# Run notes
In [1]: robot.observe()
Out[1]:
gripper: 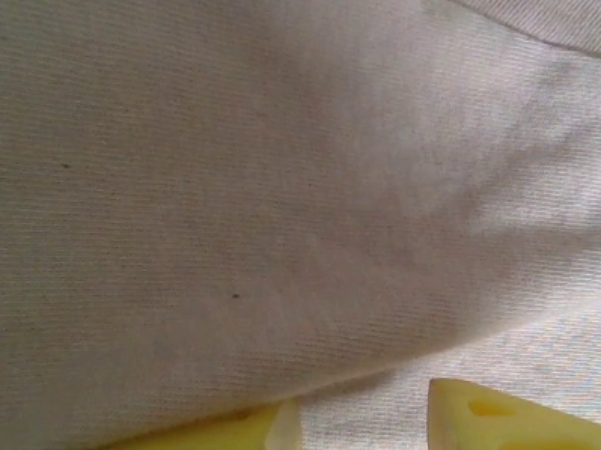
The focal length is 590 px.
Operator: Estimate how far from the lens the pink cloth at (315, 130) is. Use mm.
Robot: 93
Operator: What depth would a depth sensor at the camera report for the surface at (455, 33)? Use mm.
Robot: 100
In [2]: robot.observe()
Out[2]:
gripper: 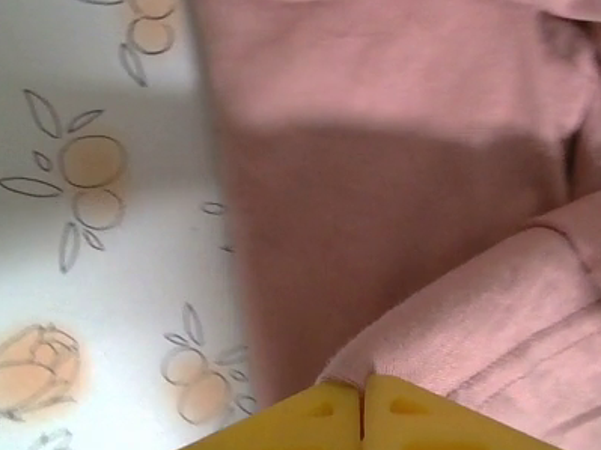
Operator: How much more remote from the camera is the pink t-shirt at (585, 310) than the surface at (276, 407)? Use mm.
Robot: 54
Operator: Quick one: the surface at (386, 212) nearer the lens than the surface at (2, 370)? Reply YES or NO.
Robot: NO
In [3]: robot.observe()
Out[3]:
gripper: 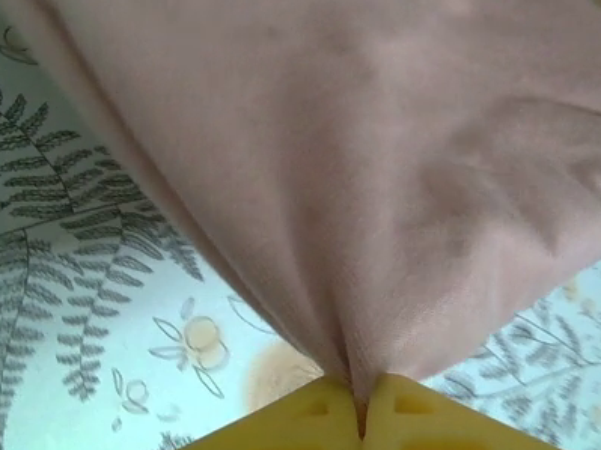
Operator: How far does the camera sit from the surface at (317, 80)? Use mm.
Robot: 182
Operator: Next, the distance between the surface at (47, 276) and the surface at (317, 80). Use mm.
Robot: 96
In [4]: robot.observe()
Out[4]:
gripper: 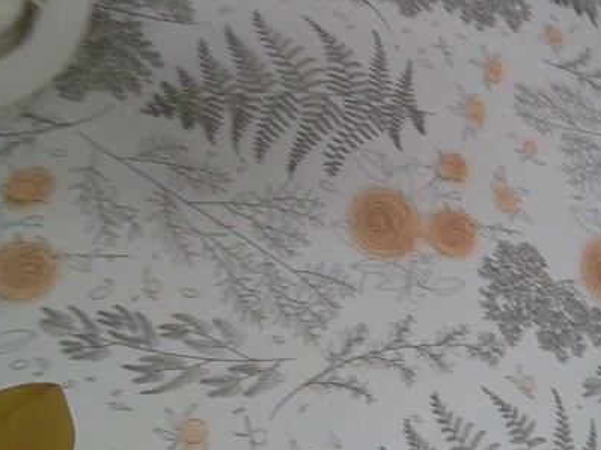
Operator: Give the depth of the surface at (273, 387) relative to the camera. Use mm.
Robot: 282
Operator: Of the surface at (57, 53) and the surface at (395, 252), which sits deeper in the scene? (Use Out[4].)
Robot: surface at (395, 252)
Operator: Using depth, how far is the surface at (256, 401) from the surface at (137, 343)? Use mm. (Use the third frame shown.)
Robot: 44
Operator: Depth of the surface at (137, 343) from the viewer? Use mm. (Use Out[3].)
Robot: 177
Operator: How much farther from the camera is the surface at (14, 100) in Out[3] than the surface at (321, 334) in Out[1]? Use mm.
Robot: 71
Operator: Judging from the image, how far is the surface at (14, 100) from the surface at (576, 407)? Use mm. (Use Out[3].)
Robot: 274
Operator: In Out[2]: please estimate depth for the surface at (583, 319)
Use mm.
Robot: 136
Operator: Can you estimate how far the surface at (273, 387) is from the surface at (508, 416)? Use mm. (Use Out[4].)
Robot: 125
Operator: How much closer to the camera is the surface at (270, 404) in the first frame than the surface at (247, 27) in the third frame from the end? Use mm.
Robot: 48
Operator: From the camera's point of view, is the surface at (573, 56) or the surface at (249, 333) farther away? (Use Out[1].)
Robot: surface at (573, 56)
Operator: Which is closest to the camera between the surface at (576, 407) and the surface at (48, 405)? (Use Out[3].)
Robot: surface at (48, 405)
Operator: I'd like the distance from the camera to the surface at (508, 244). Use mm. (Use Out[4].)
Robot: 331
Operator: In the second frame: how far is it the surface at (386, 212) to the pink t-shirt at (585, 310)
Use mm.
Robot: 55
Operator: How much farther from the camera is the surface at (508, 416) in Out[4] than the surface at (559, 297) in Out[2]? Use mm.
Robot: 171
